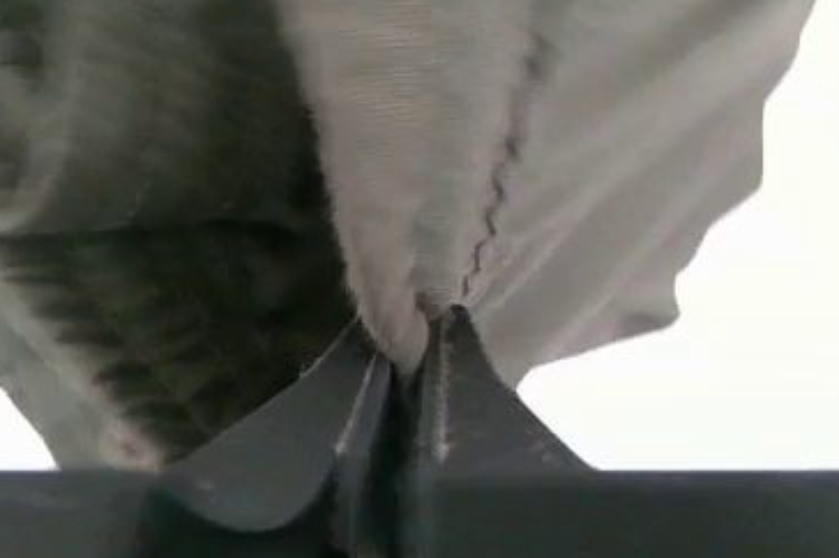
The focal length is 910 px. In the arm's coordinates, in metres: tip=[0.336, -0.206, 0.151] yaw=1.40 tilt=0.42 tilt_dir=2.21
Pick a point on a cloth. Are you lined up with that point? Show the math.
Cloth: pixel (245, 102)
Where the gripper would land: (295, 24)
Gap right in the picture ≈ -0.021 m
Gap up in the picture ≈ 0.021 m (as if seen from straight overhead; perspective puts the point's pixel below the landing spot)
Picture right, in the arm's axes = (cos(yaw), sin(yaw)) = (cos(1.40), sin(1.40)) = (0.170, 0.985)
Picture up, in the arm's axes = (-sin(yaw), cos(yaw)) = (-0.985, 0.170)
Move = gap right * picture right + gap up * picture up = -0.021 * (0.170, 0.985) + 0.021 * (-0.985, 0.170) = (-0.024, -0.017) m
Goal = tip + move = (0.336, -0.206) + (-0.024, -0.017) = (0.312, -0.223) m
Length of the move = sqrt((-0.024)^2 + (-0.017)^2) = 0.029 m
Lined up (within 0.02 m)? 0.029 >= 0.02, so no
